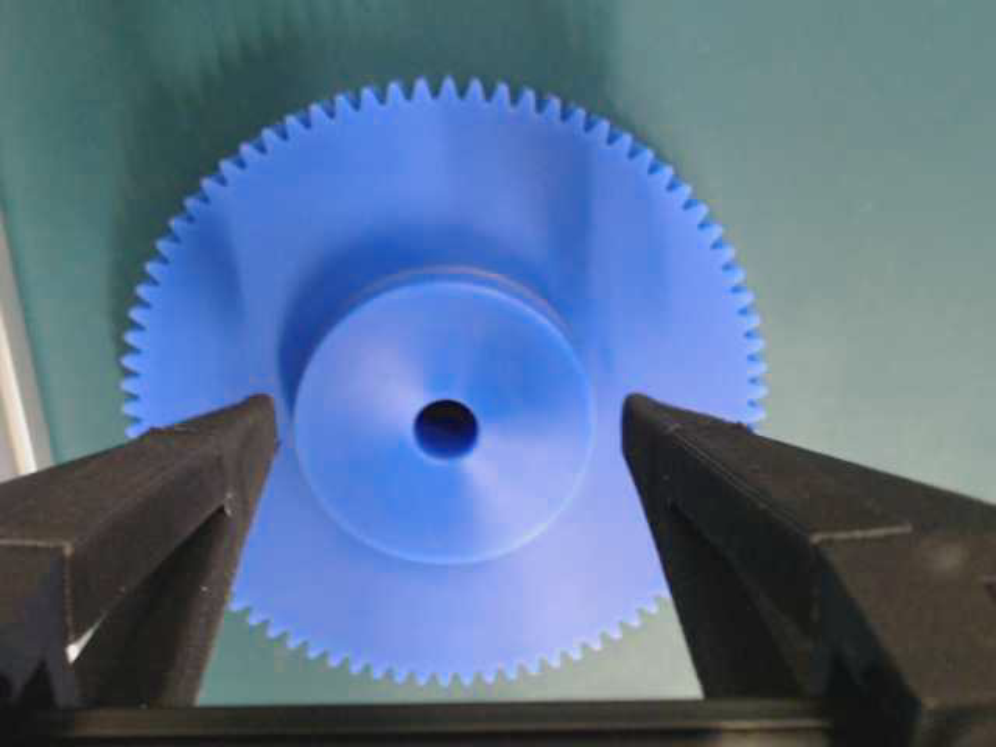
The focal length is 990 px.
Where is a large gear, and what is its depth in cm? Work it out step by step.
Pixel: (444, 249)
Edges: (290, 639), (577, 110)
Size in pixels = sqrt((577 - 290)**2 + (639 - 110)**2) = 602 px
Real size ~ 12.2 cm
Depth = focal length * real size / size in pixels = 990 * 12.2 / 602 = 20.1 cm
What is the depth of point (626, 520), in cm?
20.1
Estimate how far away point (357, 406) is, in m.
0.185
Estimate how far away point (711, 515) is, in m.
0.126
